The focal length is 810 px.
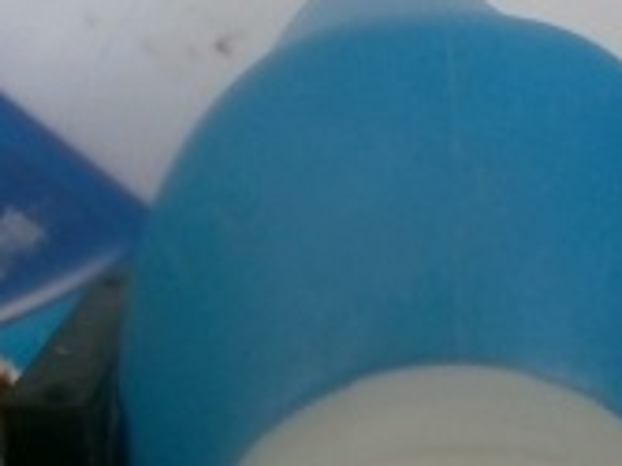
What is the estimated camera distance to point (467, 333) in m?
0.069

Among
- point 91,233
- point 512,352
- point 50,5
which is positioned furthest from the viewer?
point 50,5

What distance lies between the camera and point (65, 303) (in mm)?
260

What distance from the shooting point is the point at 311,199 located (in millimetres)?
75

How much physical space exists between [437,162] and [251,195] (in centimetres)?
1.8

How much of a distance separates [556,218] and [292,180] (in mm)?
24

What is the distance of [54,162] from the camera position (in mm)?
342

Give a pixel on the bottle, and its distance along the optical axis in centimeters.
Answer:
(437, 244), 7.2 centimeters

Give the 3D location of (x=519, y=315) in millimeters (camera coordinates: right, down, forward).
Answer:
(18, 7, 70)

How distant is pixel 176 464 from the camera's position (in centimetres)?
7.6

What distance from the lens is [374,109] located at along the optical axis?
77 millimetres

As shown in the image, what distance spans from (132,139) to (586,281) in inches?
12.37

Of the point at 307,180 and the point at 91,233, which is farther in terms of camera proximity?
the point at 91,233

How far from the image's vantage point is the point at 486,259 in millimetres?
71

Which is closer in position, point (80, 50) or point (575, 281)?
point (575, 281)

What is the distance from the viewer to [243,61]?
13.84 inches

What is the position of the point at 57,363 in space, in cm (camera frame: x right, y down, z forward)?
(-2.6, 1.3, 8.1)

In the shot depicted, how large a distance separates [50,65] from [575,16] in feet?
0.739
